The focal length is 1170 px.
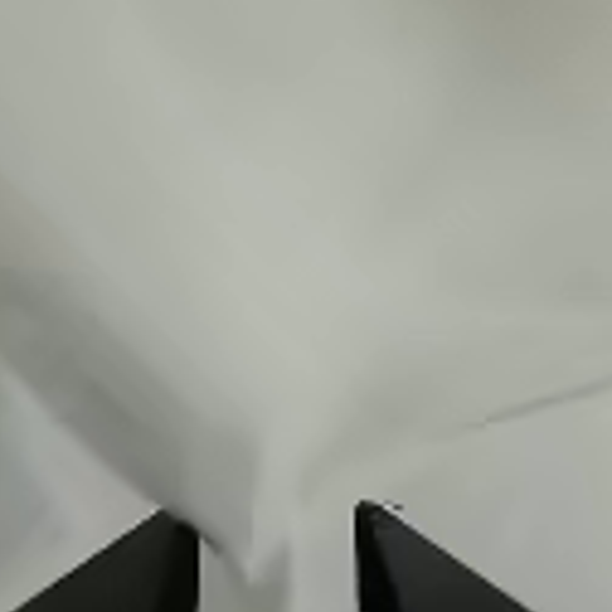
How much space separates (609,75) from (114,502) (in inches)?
5.05

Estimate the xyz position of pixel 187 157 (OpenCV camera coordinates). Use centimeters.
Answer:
(-1.9, -2.4, 19.2)

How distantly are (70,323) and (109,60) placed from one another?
4.4cm

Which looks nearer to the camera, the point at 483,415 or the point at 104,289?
the point at 104,289

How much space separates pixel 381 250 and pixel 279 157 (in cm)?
3.2

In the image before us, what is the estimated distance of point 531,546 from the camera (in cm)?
28.4

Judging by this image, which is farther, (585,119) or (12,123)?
(585,119)

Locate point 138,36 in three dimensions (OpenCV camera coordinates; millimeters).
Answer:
(-25, -41, 179)

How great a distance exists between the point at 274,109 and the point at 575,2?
66mm

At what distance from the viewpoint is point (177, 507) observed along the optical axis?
0.722 feet

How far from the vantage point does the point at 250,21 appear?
0.618 feet

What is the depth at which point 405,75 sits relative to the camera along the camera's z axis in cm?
20.9

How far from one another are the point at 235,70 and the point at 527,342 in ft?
0.325

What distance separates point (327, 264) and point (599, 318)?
0.079 metres

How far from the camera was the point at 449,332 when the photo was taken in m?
0.241

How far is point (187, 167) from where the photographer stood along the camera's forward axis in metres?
0.193

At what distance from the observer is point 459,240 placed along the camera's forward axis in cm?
23.2

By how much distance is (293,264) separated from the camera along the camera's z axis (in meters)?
0.213

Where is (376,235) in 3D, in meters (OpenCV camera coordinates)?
(0.013, -0.013, 0.221)

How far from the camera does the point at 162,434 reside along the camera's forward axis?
21.3 cm

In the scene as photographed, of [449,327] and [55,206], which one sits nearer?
[55,206]
